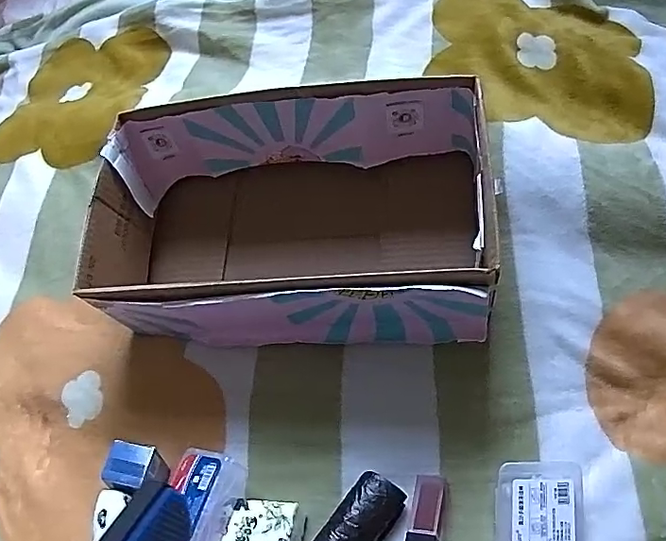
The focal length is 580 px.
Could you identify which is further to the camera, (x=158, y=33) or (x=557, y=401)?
(x=158, y=33)

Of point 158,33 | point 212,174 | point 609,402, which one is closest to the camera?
point 609,402

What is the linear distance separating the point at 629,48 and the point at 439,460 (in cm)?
46.7

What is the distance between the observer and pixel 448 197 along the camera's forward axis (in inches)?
18.93

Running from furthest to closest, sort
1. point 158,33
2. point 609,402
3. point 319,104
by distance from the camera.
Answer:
1. point 158,33
2. point 319,104
3. point 609,402

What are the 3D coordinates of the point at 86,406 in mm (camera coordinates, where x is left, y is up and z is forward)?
(215, -110, 457)

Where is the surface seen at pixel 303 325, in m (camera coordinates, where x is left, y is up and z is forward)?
(0.022, -0.040, 0.425)

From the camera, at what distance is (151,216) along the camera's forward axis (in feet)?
1.737

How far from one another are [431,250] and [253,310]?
5.99 inches

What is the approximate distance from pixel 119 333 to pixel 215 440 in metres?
0.143

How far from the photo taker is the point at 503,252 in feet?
1.476

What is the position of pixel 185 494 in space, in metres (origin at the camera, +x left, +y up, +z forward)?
(0.107, -0.152, 0.376)

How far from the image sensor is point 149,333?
1.594 ft

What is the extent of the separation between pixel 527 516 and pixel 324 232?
0.923ft

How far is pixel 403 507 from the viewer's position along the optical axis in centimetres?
36.9

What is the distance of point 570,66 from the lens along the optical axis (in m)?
0.533

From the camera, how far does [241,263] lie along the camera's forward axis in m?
0.500

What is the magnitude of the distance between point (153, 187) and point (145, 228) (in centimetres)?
4.0

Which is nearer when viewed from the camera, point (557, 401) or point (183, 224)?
point (557, 401)

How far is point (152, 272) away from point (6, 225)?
0.219 meters

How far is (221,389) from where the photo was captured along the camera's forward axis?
0.448 metres

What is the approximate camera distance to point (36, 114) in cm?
67.0
